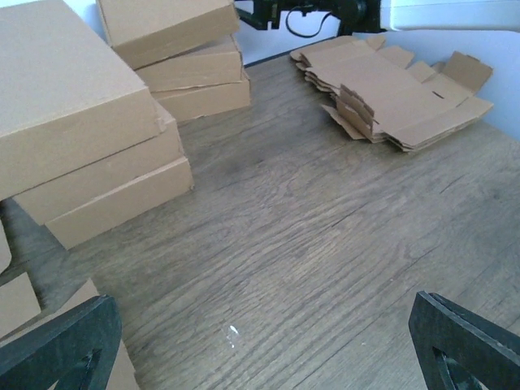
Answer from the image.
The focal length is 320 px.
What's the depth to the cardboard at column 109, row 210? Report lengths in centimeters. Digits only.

39.5

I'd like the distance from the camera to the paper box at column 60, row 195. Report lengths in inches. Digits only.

13.2

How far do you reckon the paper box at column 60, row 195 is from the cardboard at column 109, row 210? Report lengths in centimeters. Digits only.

6.7

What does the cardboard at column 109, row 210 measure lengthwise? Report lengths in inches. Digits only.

7.0

